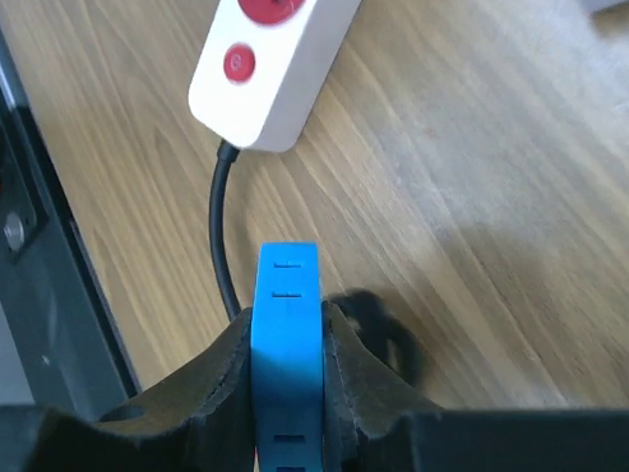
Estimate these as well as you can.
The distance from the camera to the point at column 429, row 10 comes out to one hundred eighty-eight millimetres.
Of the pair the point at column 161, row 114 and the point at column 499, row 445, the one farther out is the point at column 161, row 114.
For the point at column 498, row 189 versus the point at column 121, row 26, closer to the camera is the point at column 498, row 189.
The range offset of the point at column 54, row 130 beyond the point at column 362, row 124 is one hundred sixty-one millimetres.
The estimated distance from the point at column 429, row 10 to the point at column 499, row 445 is one hundred eighty-six millimetres.
